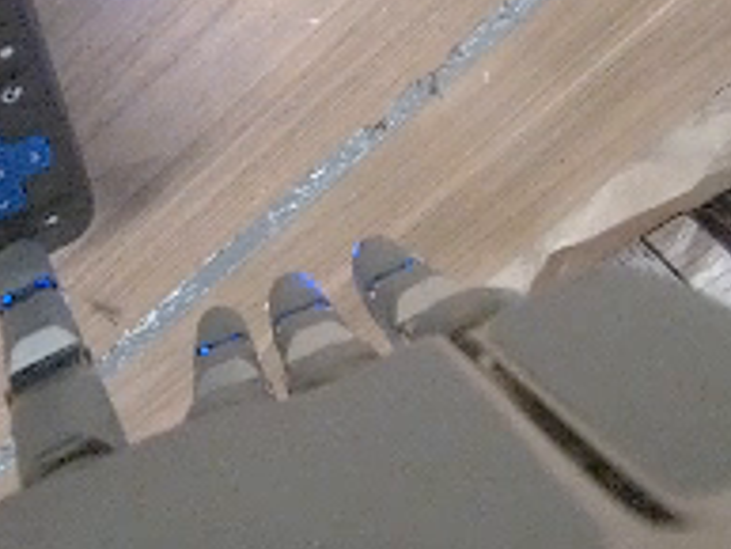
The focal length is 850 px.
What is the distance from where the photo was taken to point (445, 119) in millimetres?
339

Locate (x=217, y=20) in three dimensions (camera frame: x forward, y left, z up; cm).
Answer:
(20.8, 3.8, 5.9)

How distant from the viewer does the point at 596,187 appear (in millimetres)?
538

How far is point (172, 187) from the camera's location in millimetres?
251

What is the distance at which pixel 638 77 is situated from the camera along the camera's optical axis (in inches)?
17.50

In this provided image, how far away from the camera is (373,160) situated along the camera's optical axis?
32.5cm

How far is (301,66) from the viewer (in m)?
0.248

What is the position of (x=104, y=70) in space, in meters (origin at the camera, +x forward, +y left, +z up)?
(0.194, 0.063, 0.046)

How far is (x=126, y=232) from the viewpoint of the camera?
25.2 cm

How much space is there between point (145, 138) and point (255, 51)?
0.037 metres

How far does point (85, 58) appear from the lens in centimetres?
18.7

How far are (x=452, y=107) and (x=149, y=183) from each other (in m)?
0.138

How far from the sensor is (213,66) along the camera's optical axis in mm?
221

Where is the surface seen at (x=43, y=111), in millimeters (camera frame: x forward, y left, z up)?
(164, 66, 31)
